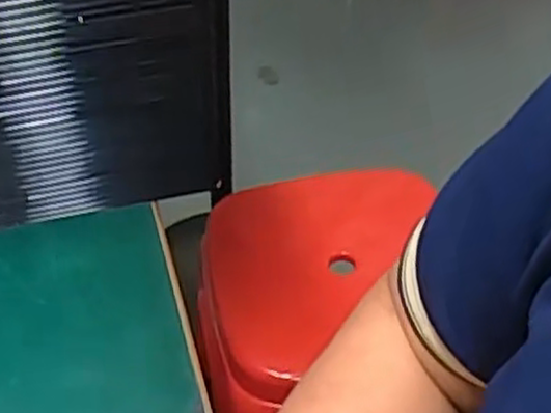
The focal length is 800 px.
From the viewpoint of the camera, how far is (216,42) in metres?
0.539

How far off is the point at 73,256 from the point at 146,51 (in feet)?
0.513

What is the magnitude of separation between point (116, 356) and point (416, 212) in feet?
1.843

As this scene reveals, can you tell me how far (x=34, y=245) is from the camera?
1.889 feet

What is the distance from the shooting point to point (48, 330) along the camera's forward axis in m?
0.521

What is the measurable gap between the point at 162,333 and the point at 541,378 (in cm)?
29.0

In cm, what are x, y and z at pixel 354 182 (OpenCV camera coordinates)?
(9.3, -2.9, 100.0)

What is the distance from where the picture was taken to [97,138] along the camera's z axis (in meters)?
0.563

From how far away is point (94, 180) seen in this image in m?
0.588

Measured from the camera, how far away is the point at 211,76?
558mm

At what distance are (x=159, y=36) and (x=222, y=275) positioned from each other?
1.353 feet

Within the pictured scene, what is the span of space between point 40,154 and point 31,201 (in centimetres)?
4.3

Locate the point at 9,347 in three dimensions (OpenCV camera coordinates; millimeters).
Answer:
(-175, 92, 511)

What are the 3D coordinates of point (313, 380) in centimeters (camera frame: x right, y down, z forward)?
(1.8, 8.7, 40.1)

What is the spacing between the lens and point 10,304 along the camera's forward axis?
1.745 feet

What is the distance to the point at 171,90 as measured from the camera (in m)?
0.552

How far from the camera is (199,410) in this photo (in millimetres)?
481
